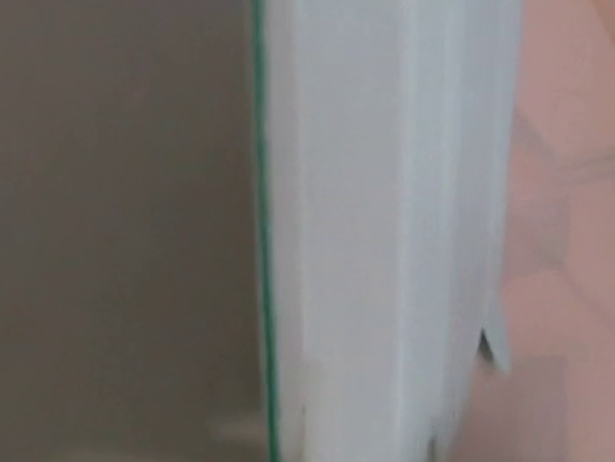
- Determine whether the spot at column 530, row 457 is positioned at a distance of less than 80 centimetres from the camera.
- Yes
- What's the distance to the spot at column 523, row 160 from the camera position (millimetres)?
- Looks like 417 millimetres.
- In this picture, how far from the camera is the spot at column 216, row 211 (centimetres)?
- About 20 centimetres from the camera.
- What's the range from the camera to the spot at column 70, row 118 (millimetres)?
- The camera is 167 millimetres from the spot at column 70, row 118.
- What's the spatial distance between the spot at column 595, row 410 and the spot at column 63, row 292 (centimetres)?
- It's about 41 centimetres.
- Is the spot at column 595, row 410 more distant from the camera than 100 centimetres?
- No
